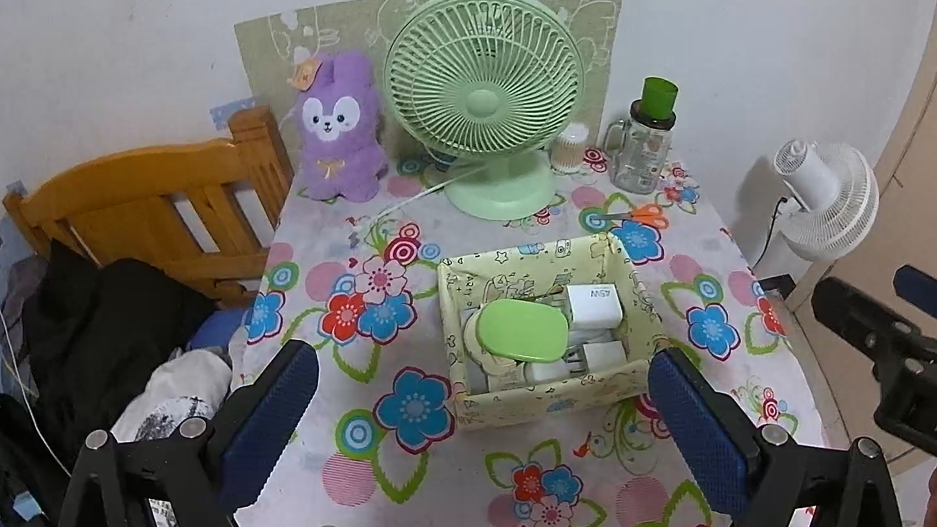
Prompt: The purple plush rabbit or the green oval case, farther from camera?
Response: the purple plush rabbit

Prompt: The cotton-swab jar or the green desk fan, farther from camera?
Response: the cotton-swab jar

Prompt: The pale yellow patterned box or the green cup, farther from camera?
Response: the green cup

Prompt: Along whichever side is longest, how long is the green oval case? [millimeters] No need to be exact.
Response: about 96 mm

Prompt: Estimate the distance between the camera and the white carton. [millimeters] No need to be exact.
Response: about 400 mm

